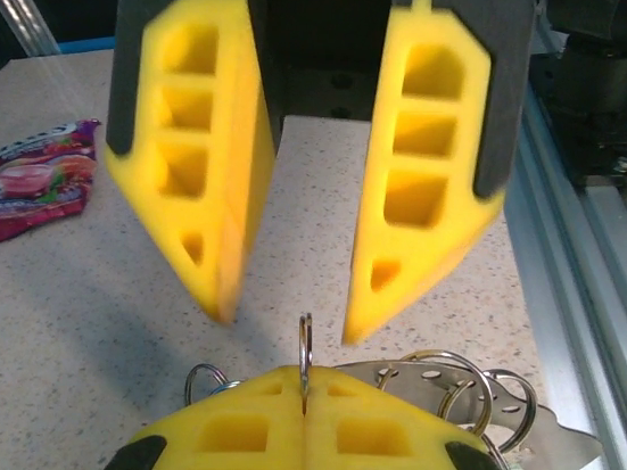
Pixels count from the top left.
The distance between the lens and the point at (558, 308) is 11.5 inches.
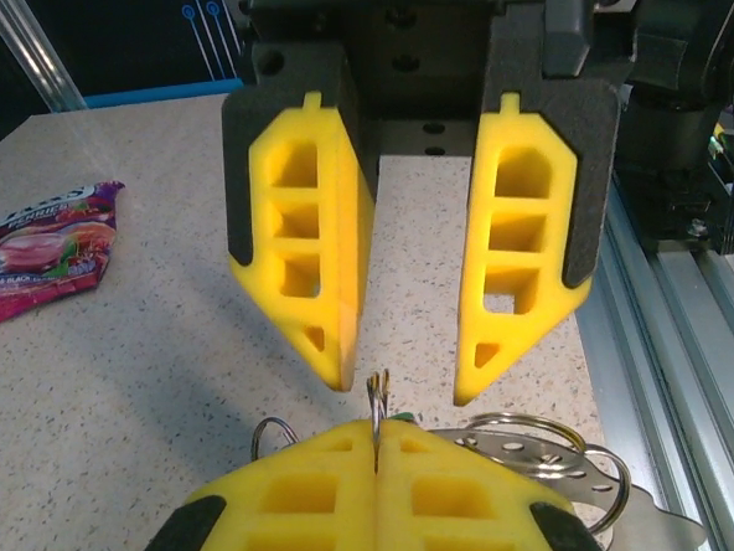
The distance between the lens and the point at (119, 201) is 19.8 inches.
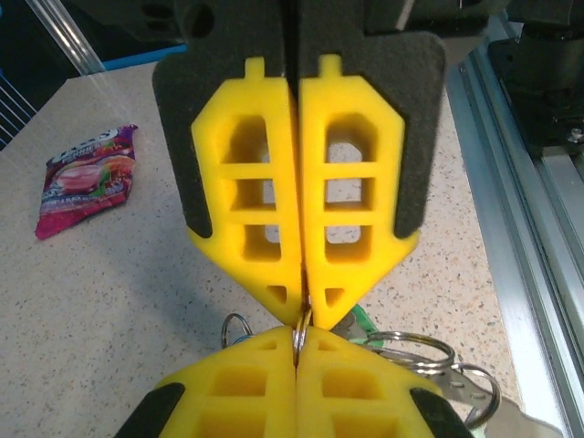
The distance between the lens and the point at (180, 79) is 2.7 inches.
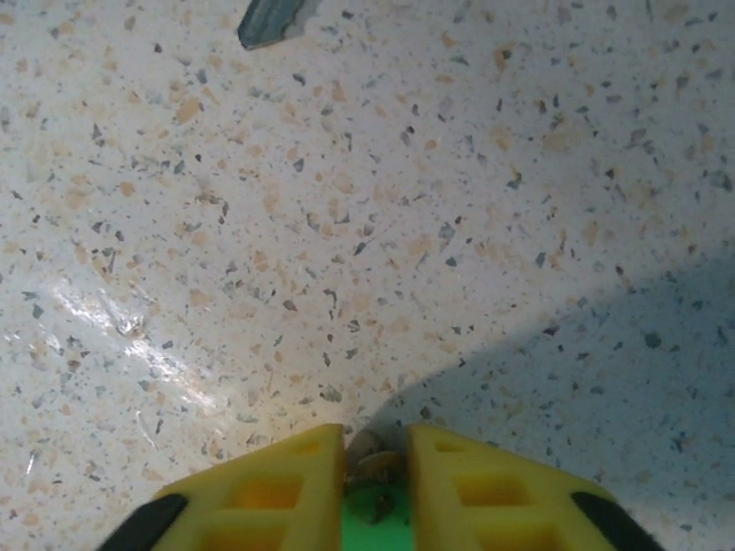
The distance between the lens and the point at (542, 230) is 3.7 inches.
